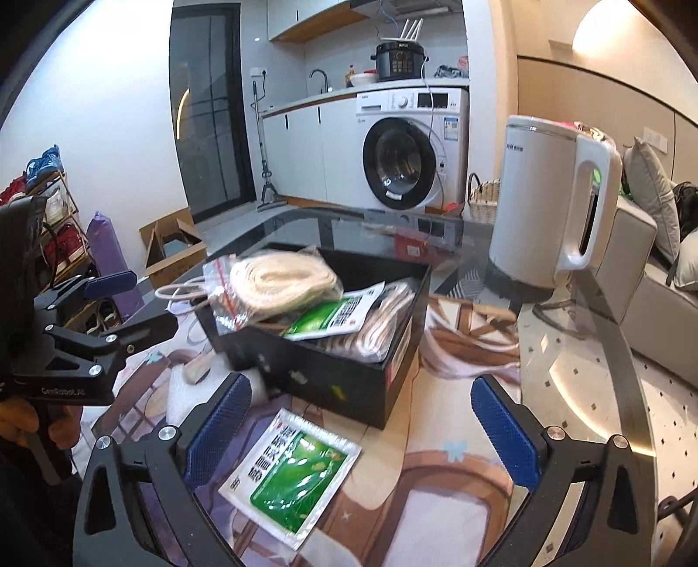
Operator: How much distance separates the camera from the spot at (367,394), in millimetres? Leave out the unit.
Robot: 155
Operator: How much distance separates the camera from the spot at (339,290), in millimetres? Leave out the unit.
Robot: 227
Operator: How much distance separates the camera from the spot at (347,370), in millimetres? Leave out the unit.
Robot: 149
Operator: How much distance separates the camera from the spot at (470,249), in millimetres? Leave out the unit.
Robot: 413
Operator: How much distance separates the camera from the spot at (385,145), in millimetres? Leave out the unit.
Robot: 1220
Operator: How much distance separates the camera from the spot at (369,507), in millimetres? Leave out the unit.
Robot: 132
